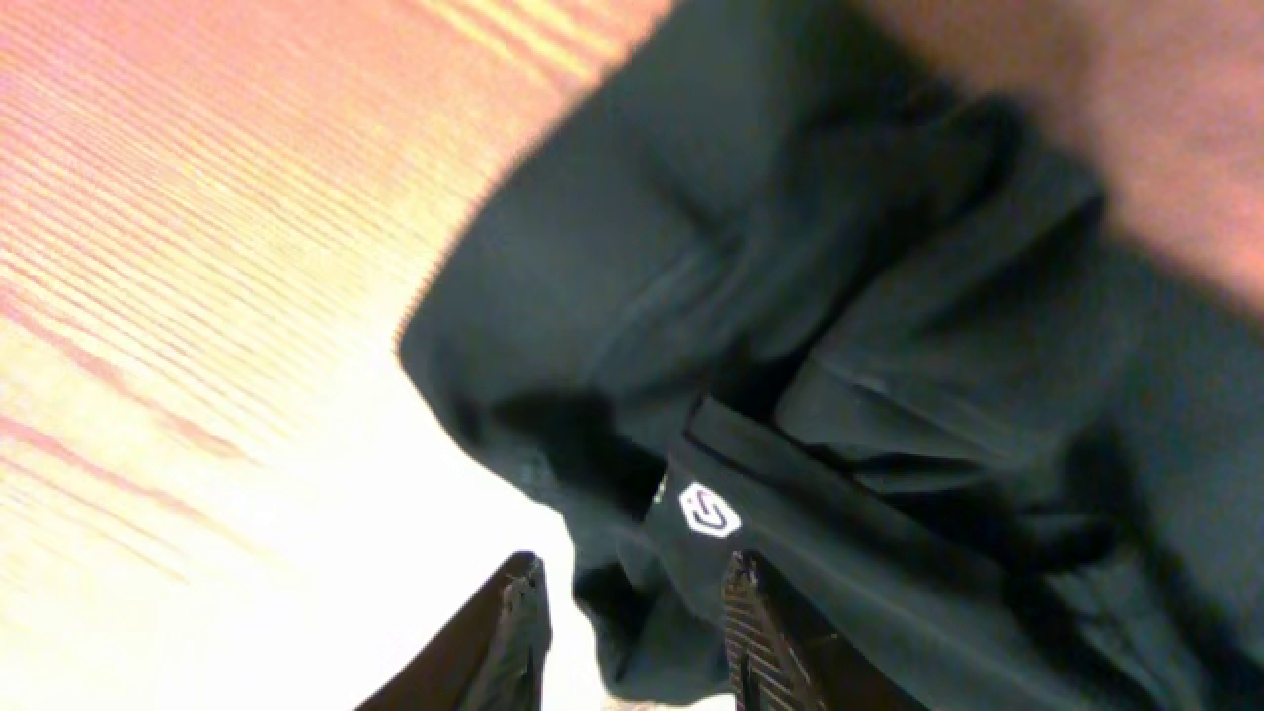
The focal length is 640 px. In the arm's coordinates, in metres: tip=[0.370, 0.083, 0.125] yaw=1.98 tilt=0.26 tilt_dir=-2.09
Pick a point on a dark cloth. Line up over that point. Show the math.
Dark cloth: at (787, 299)
Where the gripper would land: (694, 366)
Offset right in the picture ≈ 0.029 m
Offset up in the picture ≈ 0.024 m
Picture right, in the arm's axes = (cos(yaw), sin(yaw)) = (cos(1.98), sin(1.98)) = (-0.398, 0.917)
Picture up, in the arm's axes = (-sin(yaw), cos(yaw)) = (-0.917, -0.398)
Move = offset right · picture right + offset up · picture up = 0.029 · (-0.398, 0.917) + 0.024 · (-0.917, -0.398) = (-0.034, 0.017) m
Goal = tip + move = (0.370, 0.083) + (-0.034, 0.017) = (0.336, 0.100) m
Length of the move = √((-0.034)² + 0.017²) = 0.038 m
Lined up to begin with (within 0.02 m)? 0.038 ≥ 0.02, so no
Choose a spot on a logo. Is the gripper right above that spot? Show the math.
Logo: at (713, 520)
Where the gripper would land: (694, 366)
Offset right in the picture ≈ 0.010 m
Offset up in the picture ≈ -0.037 m
Picture right, in the arm's axes = (cos(yaw), sin(yaw)) = (cos(1.98), sin(1.98)) = (-0.398, 0.917)
Picture up, in the arm's axes = (-sin(yaw), cos(yaw)) = (-0.917, -0.398)
Move = offset right · picture right + offset up · picture up = 0.010 · (-0.398, 0.917) + (-0.037) · (-0.917, -0.398) = (0.030, 0.024) m
Goal = tip + move = (0.370, 0.083) + (0.030, 0.024) = (0.400, 0.107) m
Length of the move = √(0.030² + 0.024²) = 0.038 m
Lined up (within 0.02 m)? 0.038 ≥ 0.02, so no
